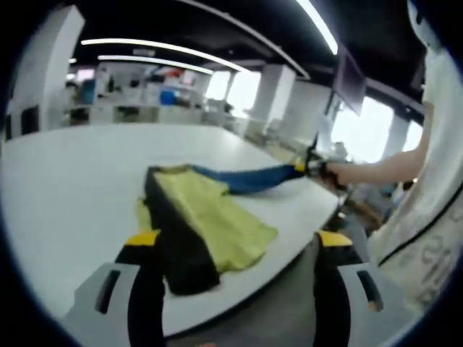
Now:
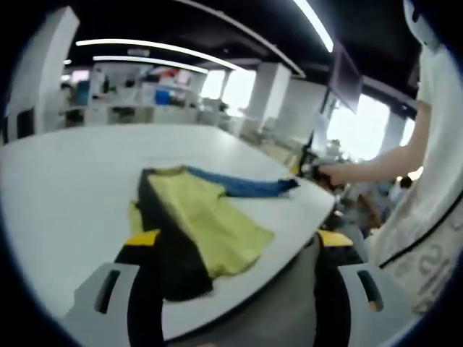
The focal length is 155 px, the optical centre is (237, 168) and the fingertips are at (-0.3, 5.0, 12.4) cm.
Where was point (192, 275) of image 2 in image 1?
[198, 270]
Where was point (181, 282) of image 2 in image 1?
[185, 278]
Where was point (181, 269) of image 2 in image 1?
[187, 265]
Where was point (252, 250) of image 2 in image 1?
[257, 247]
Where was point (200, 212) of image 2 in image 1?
[206, 209]
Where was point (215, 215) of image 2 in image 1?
[221, 212]
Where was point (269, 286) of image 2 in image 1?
[274, 282]
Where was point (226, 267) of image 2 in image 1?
[232, 262]
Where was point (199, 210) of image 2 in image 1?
[205, 207]
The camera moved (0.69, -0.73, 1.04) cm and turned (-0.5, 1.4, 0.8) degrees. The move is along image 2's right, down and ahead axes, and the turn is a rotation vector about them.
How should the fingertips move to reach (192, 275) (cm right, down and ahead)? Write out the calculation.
In image 1: (198, 270)
Lens distortion: too large to triangulate
Estimated depth ≈ 20.0 cm
Right of the camera ≈ -7.3 cm
Down from the camera ≈ 17.4 cm
Offset = (right, down, depth) - fingertips = (-7.3, 17.4, 20.0) - (-0.3, 5.0, 12.4) = (-7.0, 12.4, 7.6) cm
If I closed now, would that point be between the fingertips? no
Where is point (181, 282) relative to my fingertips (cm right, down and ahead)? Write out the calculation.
In image 1: (185, 278)
Lens distortion: too large to triangulate
Estimated depth ≈ 18.5 cm
Right of the camera ≈ -9.1 cm
Down from the camera ≈ 18.2 cm
Offset = (right, down, depth) - fingertips = (-9.1, 18.2, 18.5) - (-0.3, 5.0, 12.4) = (-8.8, 13.2, 6.1) cm
If I closed now, would that point be between the fingertips? no
